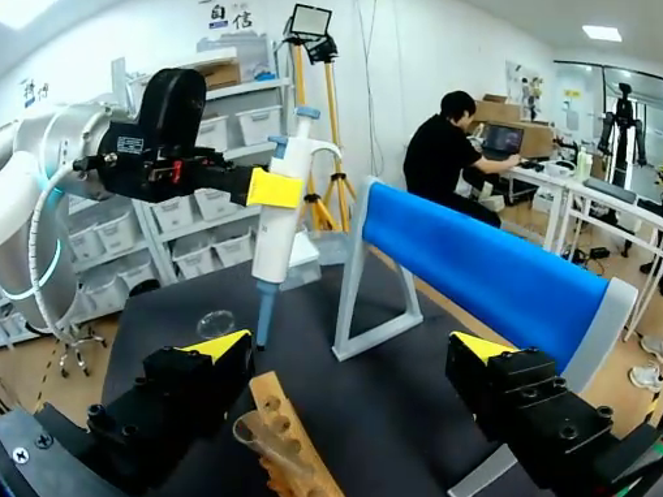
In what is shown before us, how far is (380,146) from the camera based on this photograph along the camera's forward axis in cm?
255.1

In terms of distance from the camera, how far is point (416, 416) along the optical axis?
0.985ft

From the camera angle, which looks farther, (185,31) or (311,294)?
(185,31)

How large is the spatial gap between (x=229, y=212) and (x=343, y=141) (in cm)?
123.7

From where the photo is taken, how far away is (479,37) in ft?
7.88

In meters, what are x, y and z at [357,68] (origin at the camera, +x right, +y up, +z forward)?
(0.212, 1.653, 2.126)

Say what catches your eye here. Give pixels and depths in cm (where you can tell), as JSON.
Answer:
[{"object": "wooden rack", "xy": [309, 483]}, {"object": "pipette", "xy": [283, 228], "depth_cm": 21.4}, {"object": "glass beaker", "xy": [218, 320]}, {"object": "clear test tube", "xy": [265, 435]}]

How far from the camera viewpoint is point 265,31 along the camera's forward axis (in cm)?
171.0

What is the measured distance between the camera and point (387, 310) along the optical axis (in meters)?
0.50

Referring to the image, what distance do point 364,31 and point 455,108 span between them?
4.768 ft

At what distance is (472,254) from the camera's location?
18.5 centimetres

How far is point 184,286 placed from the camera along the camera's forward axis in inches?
25.86

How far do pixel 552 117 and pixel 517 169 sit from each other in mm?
4247

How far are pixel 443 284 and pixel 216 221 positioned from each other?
178.6cm

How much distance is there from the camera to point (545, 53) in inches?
114.85

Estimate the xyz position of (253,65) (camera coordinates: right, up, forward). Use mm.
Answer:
(-667, 1472, 1813)

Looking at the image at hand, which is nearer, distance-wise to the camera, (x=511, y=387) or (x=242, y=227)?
(x=511, y=387)

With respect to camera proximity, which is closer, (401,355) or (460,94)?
(401,355)
